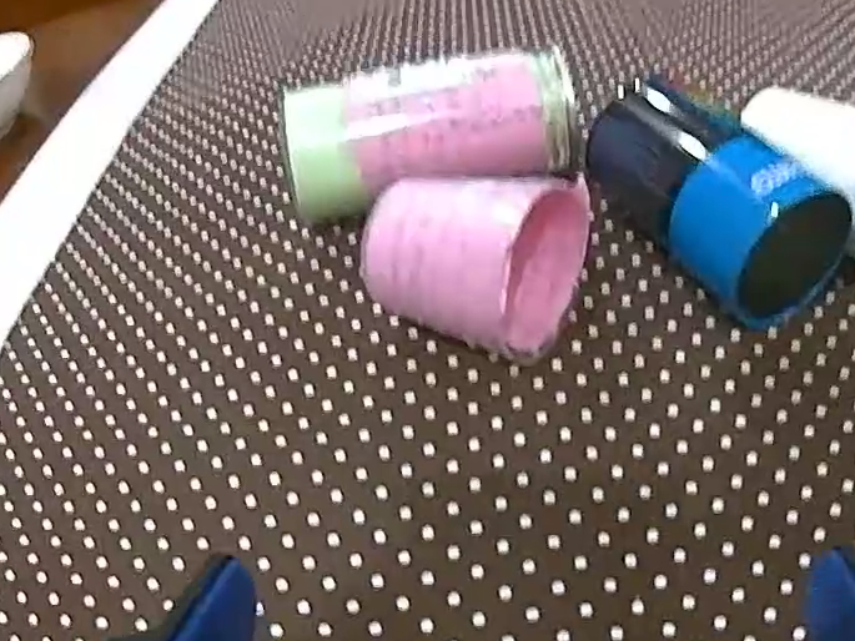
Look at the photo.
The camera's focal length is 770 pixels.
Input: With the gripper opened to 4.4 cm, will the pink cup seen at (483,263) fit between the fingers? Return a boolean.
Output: False
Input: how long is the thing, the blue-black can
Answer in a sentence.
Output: Measured along its longest side, the blue-black can is about 12.1 cm.
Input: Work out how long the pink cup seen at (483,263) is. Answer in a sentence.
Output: At full length, the pink cup seen at (483,263) measures close to 8.7 cm.
